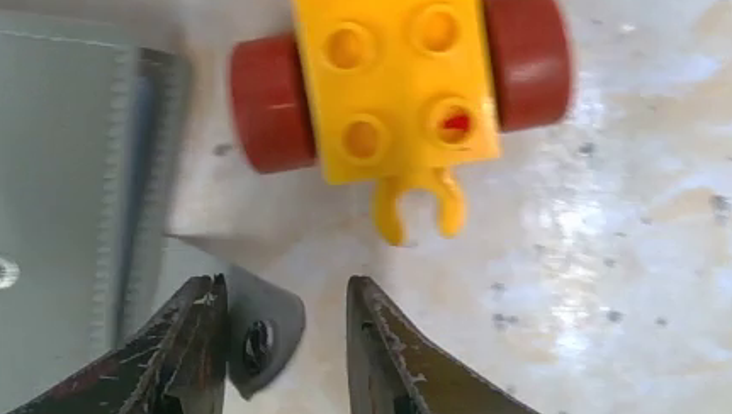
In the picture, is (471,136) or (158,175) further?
(158,175)

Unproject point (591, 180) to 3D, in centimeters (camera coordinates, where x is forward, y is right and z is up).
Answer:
(16.2, 4.8, 0.6)

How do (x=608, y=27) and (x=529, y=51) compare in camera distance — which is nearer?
(x=529, y=51)

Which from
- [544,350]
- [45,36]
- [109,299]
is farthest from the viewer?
[544,350]

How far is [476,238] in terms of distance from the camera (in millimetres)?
165

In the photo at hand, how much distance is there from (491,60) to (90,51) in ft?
0.24

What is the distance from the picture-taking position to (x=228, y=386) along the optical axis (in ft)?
0.57

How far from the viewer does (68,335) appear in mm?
150

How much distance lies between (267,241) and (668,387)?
3.77 inches

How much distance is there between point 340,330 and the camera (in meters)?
0.17

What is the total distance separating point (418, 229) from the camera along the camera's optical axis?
16.5 cm

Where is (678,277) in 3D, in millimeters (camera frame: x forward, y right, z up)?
(166, 68, -15)

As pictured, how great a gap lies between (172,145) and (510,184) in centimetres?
7.4

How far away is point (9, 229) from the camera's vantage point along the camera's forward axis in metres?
0.14

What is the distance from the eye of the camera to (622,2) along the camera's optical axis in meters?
0.15

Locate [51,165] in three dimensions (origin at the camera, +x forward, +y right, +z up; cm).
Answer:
(13.5, -6.0, 0.8)

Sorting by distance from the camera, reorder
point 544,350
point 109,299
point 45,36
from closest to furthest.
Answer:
point 45,36 < point 109,299 < point 544,350

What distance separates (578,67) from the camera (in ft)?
0.52

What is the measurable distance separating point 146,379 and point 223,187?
7.9cm

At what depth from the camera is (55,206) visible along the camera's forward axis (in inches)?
5.45

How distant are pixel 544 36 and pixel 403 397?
7.4 cm

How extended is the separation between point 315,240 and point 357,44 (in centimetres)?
5.2

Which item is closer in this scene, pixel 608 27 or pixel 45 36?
pixel 45 36
